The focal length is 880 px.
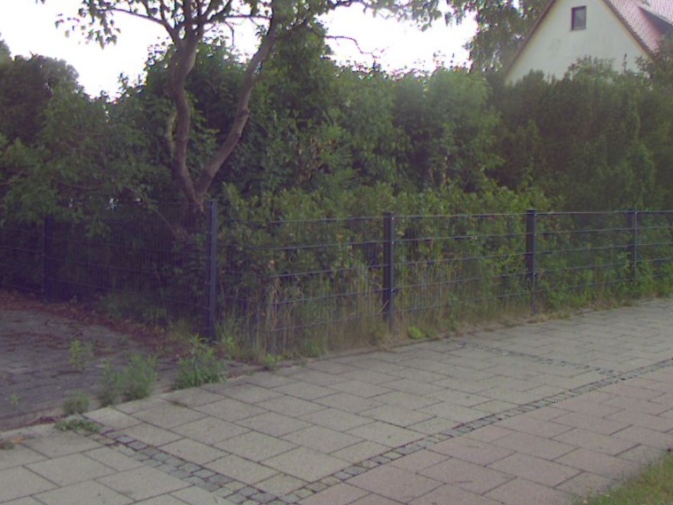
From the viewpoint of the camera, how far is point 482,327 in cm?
878

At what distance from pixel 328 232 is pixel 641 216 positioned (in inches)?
215

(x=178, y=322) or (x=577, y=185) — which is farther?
(x=577, y=185)

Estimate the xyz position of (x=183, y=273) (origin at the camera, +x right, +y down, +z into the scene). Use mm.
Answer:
(-1475, 206, 8395)

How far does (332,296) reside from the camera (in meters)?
7.48

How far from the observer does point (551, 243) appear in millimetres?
10806

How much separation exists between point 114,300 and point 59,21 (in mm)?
3270

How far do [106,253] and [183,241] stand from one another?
872 millimetres

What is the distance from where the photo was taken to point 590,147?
39.8ft

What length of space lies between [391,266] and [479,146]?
349cm

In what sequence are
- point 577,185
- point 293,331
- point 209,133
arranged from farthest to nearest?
1. point 577,185
2. point 209,133
3. point 293,331

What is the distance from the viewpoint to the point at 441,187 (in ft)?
36.6

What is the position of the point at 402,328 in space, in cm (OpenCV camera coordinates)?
(54, 63, 800)

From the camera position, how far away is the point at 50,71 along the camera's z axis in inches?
373

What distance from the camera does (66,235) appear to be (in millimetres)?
8741

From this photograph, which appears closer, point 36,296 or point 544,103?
point 36,296

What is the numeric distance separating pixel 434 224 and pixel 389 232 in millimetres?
711

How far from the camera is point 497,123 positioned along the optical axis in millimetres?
12573

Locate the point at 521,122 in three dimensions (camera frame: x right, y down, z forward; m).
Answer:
(2.44, -1.70, 12.53)

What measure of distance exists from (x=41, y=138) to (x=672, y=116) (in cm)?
950

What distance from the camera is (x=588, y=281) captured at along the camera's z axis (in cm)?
1082

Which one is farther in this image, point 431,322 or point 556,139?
point 556,139

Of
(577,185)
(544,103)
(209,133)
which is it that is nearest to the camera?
(209,133)
